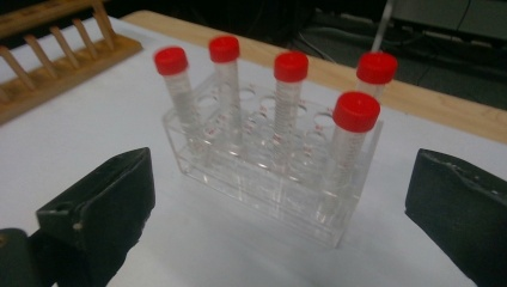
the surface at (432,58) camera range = 1548 millimetres.
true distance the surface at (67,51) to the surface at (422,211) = 427 millimetres.
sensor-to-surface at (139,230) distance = 77 millimetres.
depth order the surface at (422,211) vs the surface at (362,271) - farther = The surface at (362,271).
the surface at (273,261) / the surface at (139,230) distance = 147 millimetres.
